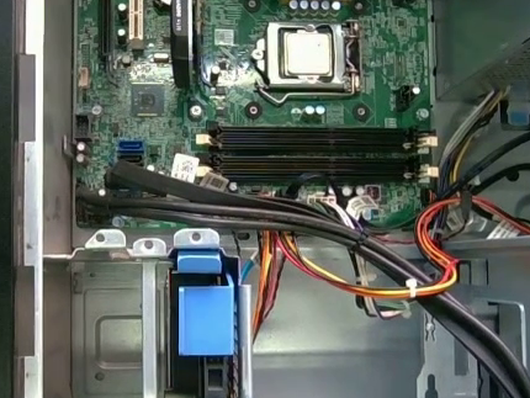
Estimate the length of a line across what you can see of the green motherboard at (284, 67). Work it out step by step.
Real span ≈ 24.7 cm
Endpoints: (74, 67), (429, 67)
Span in pixels = 429 - 74 = 355 px
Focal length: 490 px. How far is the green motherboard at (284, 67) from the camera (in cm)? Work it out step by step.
Depth = focal length * real span / span in pixels = 490 * 24.7 / 355 = 34.1 cm
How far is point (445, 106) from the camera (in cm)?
35.0
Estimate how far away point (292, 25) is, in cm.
33.3
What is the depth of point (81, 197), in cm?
30.0
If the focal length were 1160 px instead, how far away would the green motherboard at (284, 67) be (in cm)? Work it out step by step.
Depth = focal length * real span / span in pixels = 1160 * 24.7 / 355 = 80.7 cm
